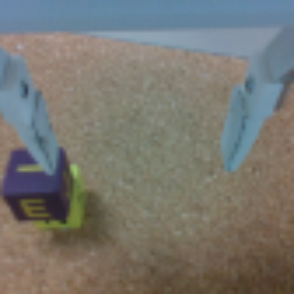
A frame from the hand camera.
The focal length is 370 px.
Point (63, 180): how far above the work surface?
approx. 0.059 m
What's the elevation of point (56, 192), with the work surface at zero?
approx. 0.064 m
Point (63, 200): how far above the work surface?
approx. 0.051 m
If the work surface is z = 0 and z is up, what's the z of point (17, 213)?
approx. 0.046 m
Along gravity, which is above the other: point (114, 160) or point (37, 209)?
point (37, 209)
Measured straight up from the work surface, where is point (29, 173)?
approx. 0.069 m
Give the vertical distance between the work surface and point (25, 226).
approx. 0.000 m
